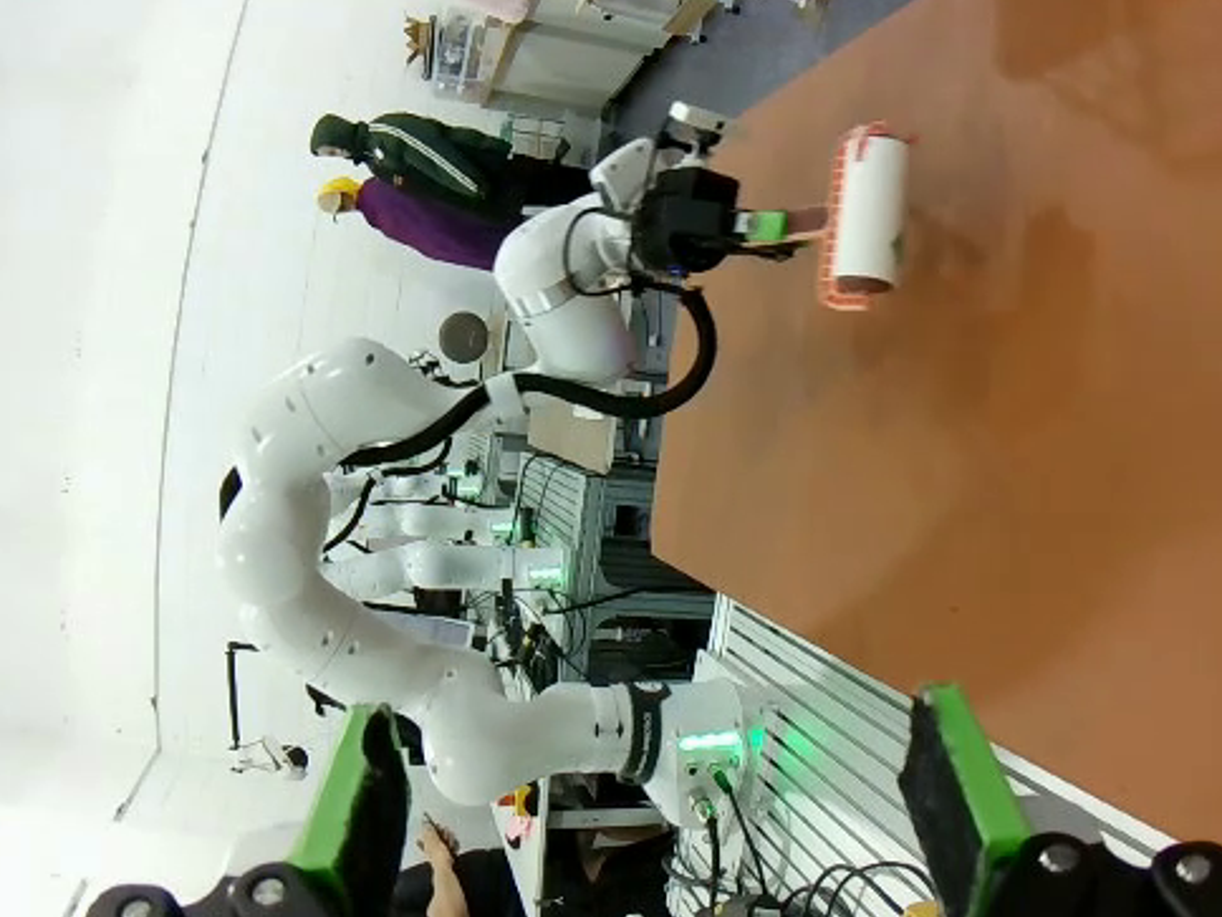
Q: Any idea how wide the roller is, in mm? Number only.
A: 52
